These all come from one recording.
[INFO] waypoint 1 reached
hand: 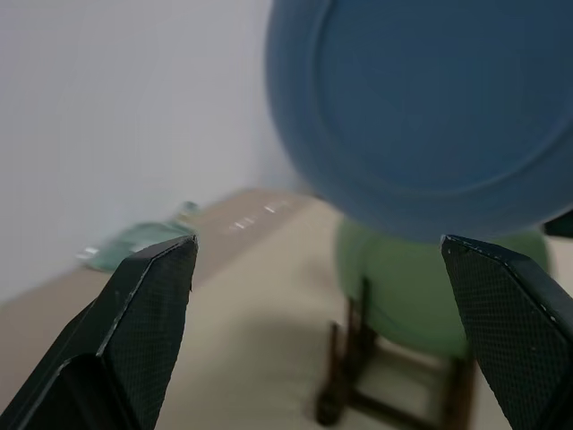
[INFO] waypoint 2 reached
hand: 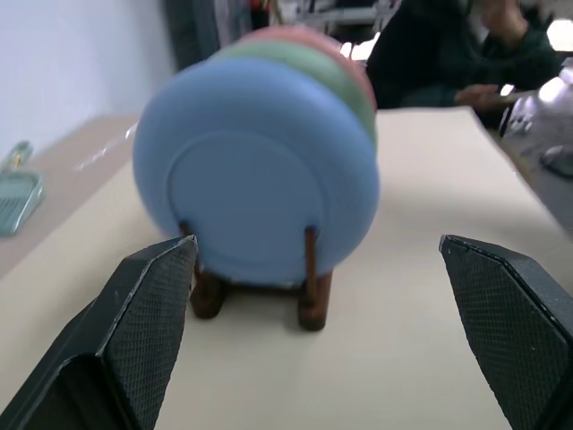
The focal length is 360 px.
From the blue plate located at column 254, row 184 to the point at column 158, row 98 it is 86 mm.
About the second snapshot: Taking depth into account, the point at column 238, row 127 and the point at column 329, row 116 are 56 mm apart.
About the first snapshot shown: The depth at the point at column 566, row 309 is 63 mm.
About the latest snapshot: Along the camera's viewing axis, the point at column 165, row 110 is 227 mm out.
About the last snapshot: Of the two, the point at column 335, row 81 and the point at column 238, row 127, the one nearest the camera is the point at column 238, row 127.
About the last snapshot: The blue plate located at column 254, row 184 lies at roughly 239 mm from the camera.
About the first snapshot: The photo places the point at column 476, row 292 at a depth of 86 mm.
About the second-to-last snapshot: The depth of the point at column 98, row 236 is 594 mm.
